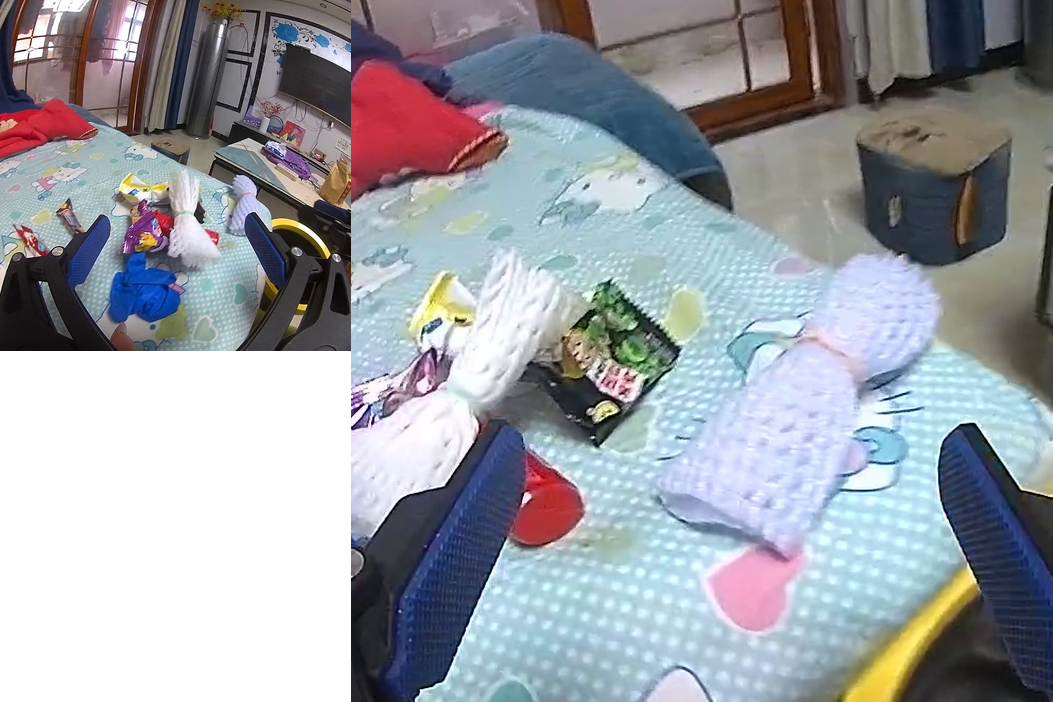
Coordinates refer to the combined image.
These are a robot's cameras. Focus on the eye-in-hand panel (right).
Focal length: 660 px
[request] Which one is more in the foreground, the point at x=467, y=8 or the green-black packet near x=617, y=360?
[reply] the green-black packet near x=617, y=360
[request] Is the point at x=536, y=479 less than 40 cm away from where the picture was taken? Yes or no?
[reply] yes
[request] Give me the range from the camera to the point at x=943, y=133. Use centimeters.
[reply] 122.0 cm
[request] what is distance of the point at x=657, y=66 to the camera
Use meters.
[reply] 1.949 m
